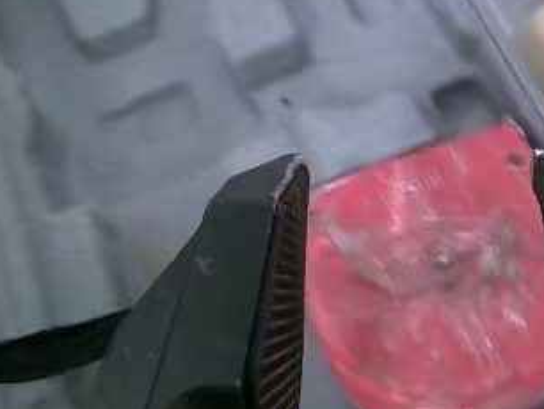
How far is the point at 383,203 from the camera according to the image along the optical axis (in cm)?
14.6

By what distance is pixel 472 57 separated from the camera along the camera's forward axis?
16.4cm

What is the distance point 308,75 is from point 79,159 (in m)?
0.060

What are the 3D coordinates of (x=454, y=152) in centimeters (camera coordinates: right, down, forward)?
(3.9, -1.1, 14.7)

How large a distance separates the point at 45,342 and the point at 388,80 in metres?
0.095

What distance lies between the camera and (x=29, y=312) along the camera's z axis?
0.514 feet

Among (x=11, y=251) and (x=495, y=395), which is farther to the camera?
(x=11, y=251)

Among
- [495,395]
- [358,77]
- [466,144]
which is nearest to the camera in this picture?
[495,395]

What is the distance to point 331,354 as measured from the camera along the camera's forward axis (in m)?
0.135

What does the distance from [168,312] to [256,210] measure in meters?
0.015

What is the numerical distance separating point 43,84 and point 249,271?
5.33 inches

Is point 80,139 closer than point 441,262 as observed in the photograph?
No

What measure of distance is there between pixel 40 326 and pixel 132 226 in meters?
0.028

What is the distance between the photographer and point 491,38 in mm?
158

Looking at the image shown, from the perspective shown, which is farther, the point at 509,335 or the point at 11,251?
the point at 11,251

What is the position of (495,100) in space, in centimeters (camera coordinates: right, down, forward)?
(5.3, -2.5, 16.1)

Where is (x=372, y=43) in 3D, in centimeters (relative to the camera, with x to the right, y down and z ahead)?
(2.6, -4.1, 17.3)

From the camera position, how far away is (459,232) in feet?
0.459

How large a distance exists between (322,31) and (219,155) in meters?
0.042

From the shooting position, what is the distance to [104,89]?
0.183 metres

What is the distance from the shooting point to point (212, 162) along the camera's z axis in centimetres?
17.1

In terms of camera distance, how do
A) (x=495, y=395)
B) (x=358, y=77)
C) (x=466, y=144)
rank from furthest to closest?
(x=358, y=77), (x=466, y=144), (x=495, y=395)

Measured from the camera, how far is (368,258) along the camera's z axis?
142 millimetres
